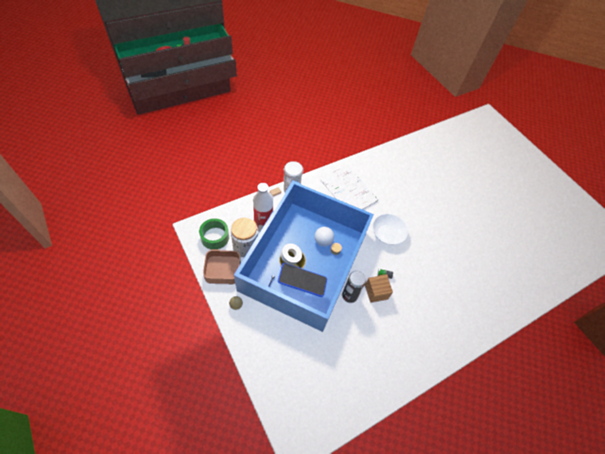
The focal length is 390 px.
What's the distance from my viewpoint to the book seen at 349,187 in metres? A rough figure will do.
Depth: 1.5 m.
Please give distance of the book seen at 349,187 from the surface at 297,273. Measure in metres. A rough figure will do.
Close to 0.5 m.
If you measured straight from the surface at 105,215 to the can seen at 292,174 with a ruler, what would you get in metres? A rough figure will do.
My estimate is 1.4 m.
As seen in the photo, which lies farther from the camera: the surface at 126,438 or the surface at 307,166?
The surface at 307,166 is farther.
